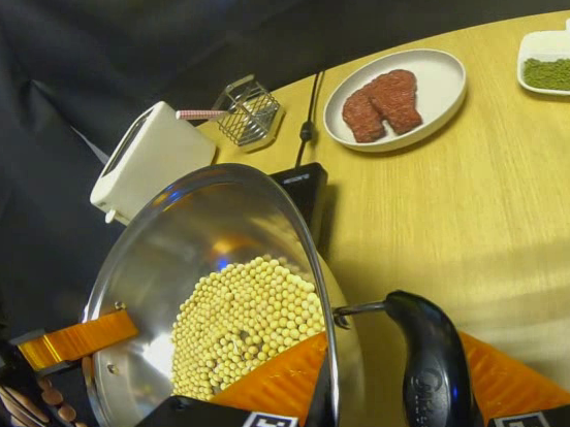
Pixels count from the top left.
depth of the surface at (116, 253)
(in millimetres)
266 millimetres

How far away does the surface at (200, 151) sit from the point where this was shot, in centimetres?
61.6 centimetres

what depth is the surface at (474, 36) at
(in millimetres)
409 millimetres

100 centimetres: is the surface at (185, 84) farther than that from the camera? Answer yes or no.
No

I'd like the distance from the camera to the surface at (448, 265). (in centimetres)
26.2 centimetres

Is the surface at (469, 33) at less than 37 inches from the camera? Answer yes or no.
Yes

